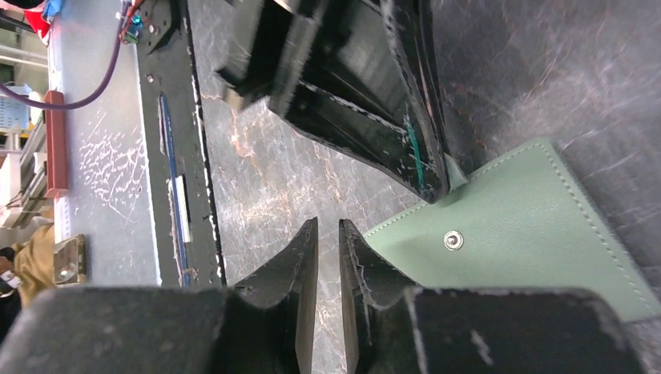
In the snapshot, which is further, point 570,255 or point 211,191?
point 211,191

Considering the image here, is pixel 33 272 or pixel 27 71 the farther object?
pixel 27 71

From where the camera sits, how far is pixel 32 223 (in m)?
0.855

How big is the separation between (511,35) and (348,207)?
4.89 inches

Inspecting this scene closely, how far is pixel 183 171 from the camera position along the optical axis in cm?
35.4

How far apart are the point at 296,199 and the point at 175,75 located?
0.747 feet

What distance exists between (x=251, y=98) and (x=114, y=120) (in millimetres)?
442

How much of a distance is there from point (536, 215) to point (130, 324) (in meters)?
0.150

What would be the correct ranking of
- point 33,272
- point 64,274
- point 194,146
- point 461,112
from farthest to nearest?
point 33,272
point 64,274
point 194,146
point 461,112

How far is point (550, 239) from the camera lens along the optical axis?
13.7 centimetres

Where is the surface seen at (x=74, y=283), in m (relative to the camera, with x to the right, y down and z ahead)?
(-0.412, 0.154, 0.552)

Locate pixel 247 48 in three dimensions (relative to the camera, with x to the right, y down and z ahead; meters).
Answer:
(-0.030, -0.050, 0.124)

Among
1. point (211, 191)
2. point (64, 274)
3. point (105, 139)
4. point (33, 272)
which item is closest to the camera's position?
point (211, 191)

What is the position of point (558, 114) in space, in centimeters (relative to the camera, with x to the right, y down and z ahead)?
(9.7, -3.1, 14.5)

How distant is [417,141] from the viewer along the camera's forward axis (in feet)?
0.461

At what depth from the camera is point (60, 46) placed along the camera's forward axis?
69.9 cm

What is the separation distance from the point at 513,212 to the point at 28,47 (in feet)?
19.266

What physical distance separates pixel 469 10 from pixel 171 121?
31.7 centimetres

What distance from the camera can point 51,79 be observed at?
74.0 cm

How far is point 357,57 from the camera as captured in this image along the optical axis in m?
0.134

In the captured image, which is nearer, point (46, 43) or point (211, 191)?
point (211, 191)

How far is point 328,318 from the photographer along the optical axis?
225mm

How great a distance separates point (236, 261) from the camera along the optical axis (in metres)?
0.293
